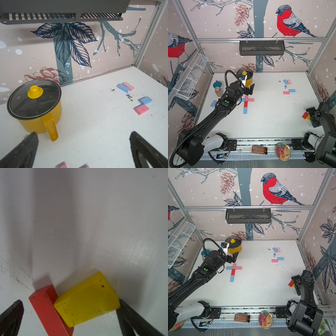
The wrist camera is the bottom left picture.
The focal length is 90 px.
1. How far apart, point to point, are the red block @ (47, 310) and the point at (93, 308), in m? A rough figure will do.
0.05 meters
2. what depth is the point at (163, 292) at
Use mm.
94 millimeters
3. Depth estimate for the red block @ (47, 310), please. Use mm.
104 millimeters
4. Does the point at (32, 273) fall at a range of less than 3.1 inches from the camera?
no
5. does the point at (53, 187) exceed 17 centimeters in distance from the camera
no
